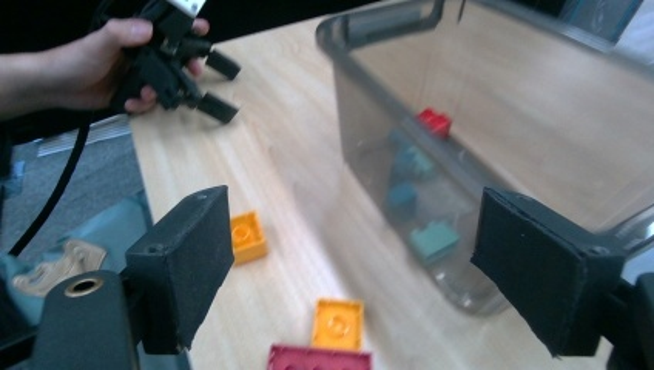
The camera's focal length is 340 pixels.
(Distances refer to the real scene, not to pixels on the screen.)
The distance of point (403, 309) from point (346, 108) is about 15.6 cm.
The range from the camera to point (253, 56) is 48.2 cm.
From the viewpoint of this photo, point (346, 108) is 26.7 cm away.
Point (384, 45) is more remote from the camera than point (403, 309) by 5.4 cm.
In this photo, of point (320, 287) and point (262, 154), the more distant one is point (262, 154).
